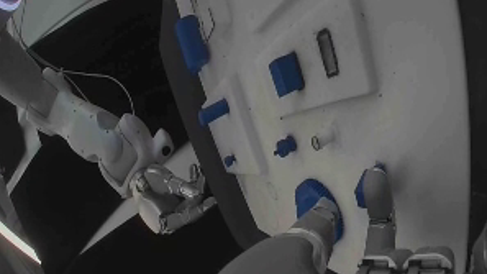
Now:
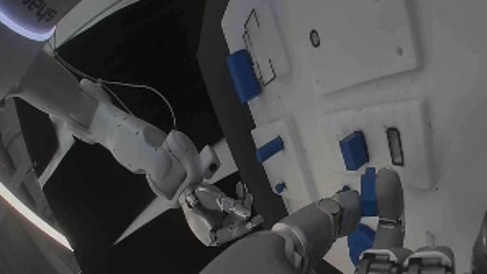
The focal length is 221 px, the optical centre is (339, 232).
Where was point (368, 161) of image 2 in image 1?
[304, 86]
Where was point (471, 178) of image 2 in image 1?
[419, 63]
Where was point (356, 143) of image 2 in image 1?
[286, 63]
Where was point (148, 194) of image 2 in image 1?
[111, 198]
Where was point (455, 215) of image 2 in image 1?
[406, 124]
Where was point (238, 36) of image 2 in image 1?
[187, 3]
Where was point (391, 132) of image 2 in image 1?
[321, 36]
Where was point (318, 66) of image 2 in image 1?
out of view
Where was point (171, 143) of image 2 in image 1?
[123, 126]
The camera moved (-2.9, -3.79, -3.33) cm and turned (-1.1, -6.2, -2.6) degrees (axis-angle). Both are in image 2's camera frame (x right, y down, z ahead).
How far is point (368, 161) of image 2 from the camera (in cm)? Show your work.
In image 1: (304, 86)
Lens distortion: too large to triangulate
Depth by eye ≈ 17.1 cm
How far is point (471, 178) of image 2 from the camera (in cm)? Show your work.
In image 1: (419, 63)
Lens distortion: too large to triangulate
Depth by eye ≈ 11.8 cm
